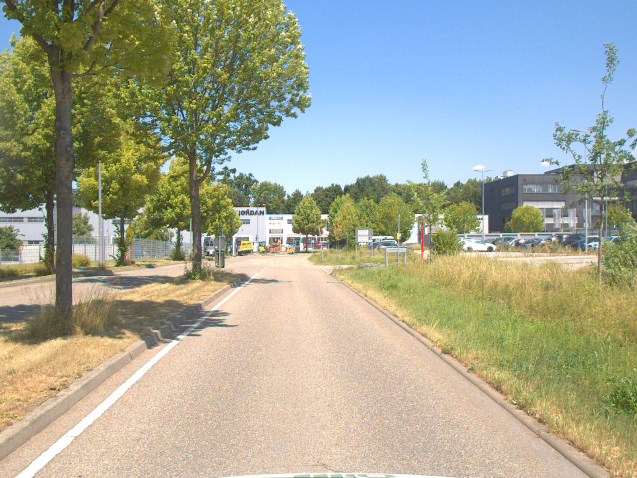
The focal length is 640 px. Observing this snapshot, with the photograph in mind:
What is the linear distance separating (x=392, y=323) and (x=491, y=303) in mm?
1944

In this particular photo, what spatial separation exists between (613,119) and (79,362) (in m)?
10.7

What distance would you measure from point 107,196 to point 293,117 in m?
15.0

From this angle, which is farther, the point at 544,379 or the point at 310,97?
the point at 310,97

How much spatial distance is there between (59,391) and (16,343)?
9.24 feet

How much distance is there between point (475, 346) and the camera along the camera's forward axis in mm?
8394

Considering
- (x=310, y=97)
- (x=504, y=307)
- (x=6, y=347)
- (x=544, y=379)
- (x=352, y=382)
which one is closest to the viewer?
(x=544, y=379)

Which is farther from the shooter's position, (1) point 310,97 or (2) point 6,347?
(1) point 310,97

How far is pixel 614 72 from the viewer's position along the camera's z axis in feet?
41.5

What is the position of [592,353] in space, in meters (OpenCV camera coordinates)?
(2.88, 1.14, 6.80)

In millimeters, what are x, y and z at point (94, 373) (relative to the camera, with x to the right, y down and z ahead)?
(-2355, 1346, 6753)

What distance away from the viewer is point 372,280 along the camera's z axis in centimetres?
2402

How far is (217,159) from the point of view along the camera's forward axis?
20994 millimetres

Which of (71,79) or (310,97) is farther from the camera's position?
(310,97)

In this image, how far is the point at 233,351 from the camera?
8.86 meters

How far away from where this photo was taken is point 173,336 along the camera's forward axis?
10.2 m

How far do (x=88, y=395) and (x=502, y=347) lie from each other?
5.01 meters

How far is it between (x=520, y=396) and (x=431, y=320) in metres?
5.18

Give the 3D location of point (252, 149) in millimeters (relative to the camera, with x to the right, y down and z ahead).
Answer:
(-2235, -2877, 21569)

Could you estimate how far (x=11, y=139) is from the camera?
22406mm

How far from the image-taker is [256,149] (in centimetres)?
2167

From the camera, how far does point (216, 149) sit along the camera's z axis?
24.3 meters

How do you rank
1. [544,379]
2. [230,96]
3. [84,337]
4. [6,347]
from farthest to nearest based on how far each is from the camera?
[230,96]
[84,337]
[6,347]
[544,379]
